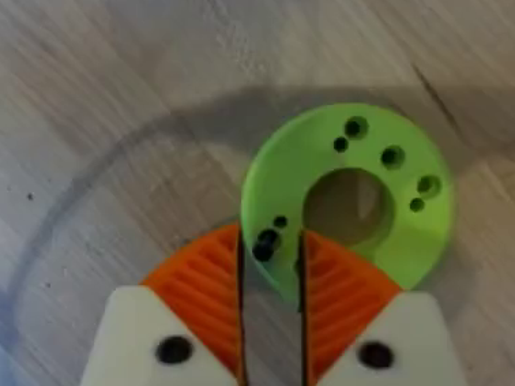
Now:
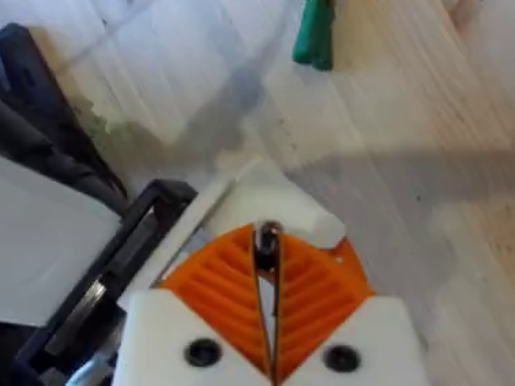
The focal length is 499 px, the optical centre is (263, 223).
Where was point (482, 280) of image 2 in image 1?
hidden
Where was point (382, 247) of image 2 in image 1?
[2, 288]
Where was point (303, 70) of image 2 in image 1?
out of view
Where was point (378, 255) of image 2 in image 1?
[0, 302]
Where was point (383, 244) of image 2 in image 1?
[2, 283]
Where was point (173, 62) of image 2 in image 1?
out of view
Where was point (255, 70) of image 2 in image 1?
out of view
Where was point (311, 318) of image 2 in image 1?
on the gripper
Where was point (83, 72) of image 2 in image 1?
out of view
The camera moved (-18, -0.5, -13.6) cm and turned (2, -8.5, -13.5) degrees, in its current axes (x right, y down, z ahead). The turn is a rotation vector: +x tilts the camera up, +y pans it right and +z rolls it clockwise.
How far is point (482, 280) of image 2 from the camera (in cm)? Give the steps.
In image 1: hidden, so can't triangulate
Depth by eye ≈ 37.0 cm
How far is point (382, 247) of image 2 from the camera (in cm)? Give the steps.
In image 1: (2, 288)
Lens distortion: small
With the camera's turn undone = (2, 288) rotated by (-2, 8.5, 13.5) degrees = (80, 250)
Parallax in x = 80 - 382 = -302 px
Pixels from centre = 80 - 263 = -183 px
Depth = (focal length * move right - pixels from centre * move ahead) / parallax = (499 * (-18) - (-183) * (-13.6)) / (-302) = (-8982 - 2488.8) / (-302) = -11470.8 / (-302) = 38.0 cm
